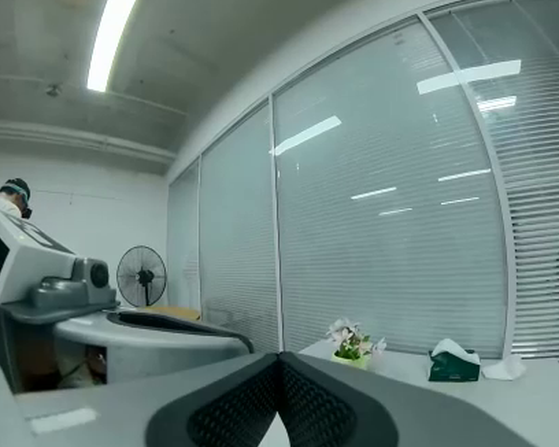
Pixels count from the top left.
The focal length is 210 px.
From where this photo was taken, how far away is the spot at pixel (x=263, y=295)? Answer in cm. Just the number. 123.3
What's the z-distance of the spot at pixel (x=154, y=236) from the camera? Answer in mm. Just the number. 2642
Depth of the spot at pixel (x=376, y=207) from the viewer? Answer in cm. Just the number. 83.6
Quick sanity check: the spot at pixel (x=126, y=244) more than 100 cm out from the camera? Yes.
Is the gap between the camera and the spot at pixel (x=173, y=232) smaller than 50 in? No.
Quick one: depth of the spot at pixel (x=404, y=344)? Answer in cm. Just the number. 65.6
